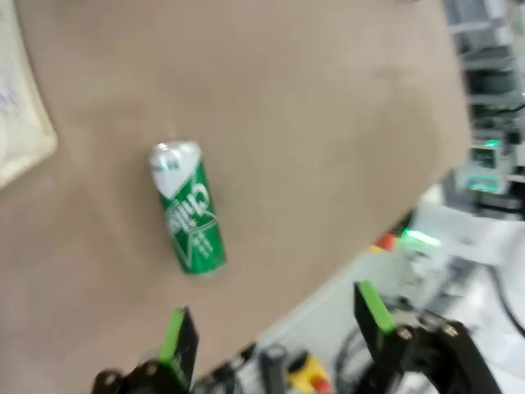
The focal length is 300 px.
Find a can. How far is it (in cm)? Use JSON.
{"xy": [175, 160], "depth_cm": 26.7}
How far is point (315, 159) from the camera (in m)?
0.410
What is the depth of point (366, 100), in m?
0.444
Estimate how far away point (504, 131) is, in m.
1.488
